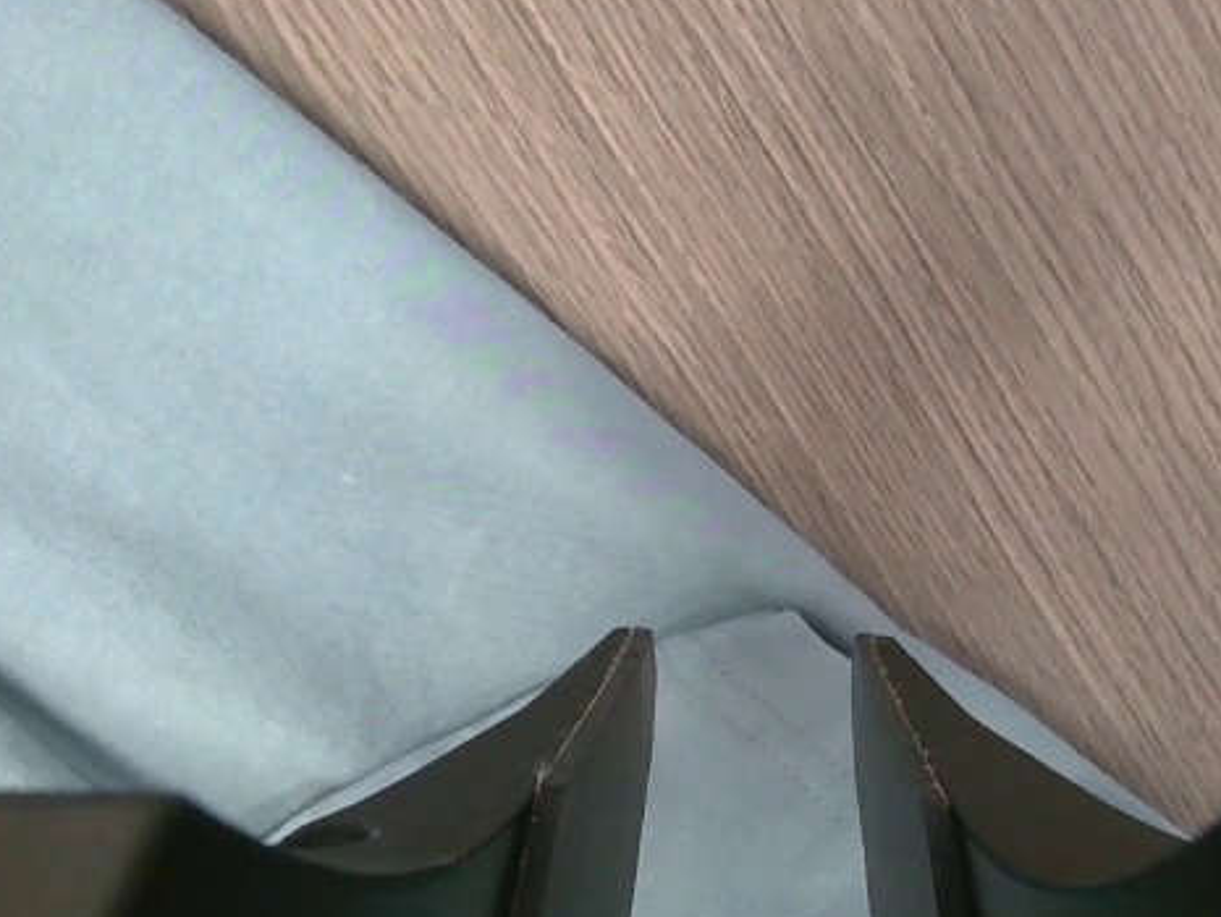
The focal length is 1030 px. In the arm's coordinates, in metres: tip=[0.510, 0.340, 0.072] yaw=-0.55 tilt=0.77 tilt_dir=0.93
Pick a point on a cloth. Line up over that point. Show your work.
Cloth: pixel (281, 493)
Where the gripper would land: (730, 599)
Offset right in the picture ≈ -0.082 m
Offset up in the picture ≈ 0.020 m
Picture right, in the arm's axes = (cos(yaw), sin(yaw)) = (cos(-0.55), sin(-0.55)) = (0.853, -0.523)
Picture up, in the arm's axes = (-sin(yaw), cos(yaw)) = (0.523, 0.853)
Move = offset right * picture right + offset up * picture up = -0.082 * (0.853, -0.523) + 0.020 * (0.523, 0.853) = (-0.059, 0.060) m
New position = tip + move = (0.510, 0.340) + (-0.059, 0.060) = (0.451, 0.400) m
Length of the move = sqrt((-0.059)^2 + 0.060^2) = 0.084 m
Lined up to begin with (within 0.02 m)? 0.084 >= 0.02, so no
